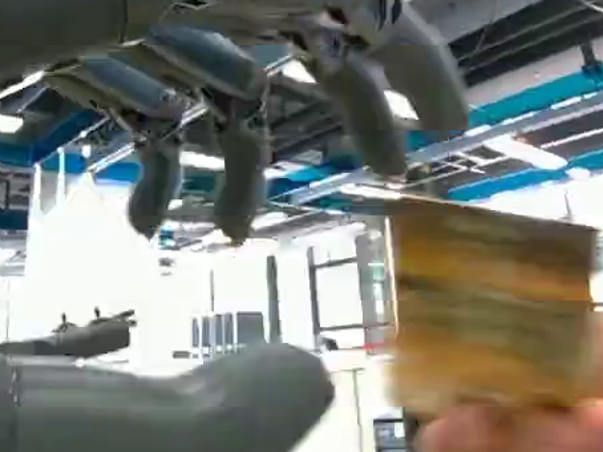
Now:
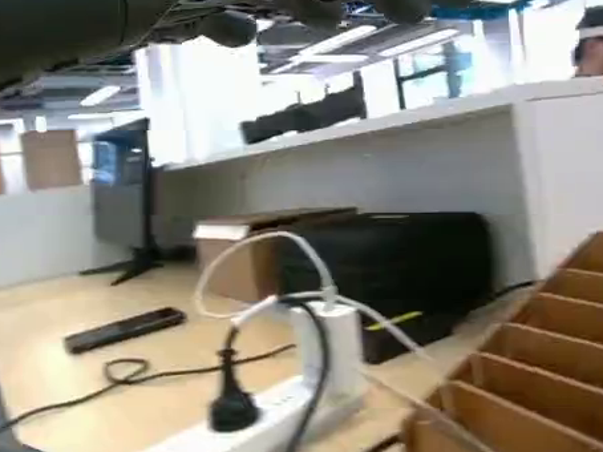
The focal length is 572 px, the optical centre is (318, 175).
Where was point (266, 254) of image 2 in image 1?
out of view
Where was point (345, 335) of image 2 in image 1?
out of view
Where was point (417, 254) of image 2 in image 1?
out of view
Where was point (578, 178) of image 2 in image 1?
out of view
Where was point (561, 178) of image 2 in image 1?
out of view
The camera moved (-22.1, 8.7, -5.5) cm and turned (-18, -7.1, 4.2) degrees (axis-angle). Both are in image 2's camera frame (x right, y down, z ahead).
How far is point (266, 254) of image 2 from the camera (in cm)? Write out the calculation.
Match in image 1: out of view, so can't triangulate
Depth ≈ 86.4 cm
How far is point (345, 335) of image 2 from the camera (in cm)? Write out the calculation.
Match in image 1: out of view, so can't triangulate
Depth ≈ 43.9 cm
